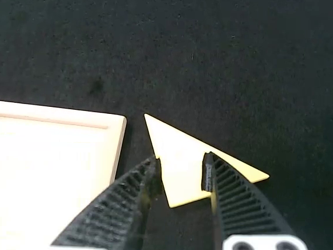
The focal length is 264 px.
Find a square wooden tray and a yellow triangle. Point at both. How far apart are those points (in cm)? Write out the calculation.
Square wooden tray: pixel (116, 144), depth ≈ 18.8 cm
Yellow triangle: pixel (184, 159), depth ≈ 17.9 cm
Difference across the image ≈ 4.8 cm
Depth difference = 18.8 - 17.9 = 0.9 cm
Distance = √(difference across the image² + depth difference²) = √(4.8² + 0.9²) = 4.9 cm
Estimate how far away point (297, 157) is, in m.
0.190
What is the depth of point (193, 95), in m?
0.208
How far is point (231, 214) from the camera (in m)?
0.094
